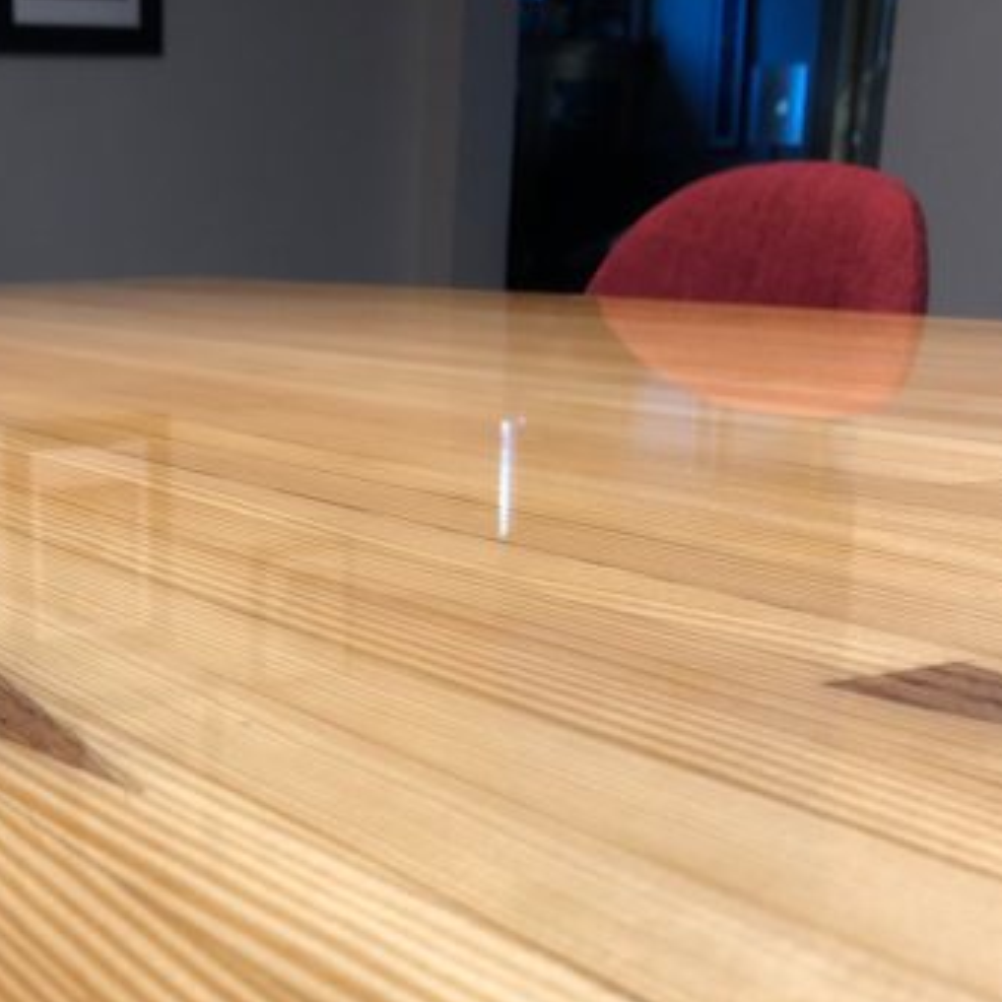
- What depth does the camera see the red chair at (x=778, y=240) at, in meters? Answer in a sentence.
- It's 4.02 m away.
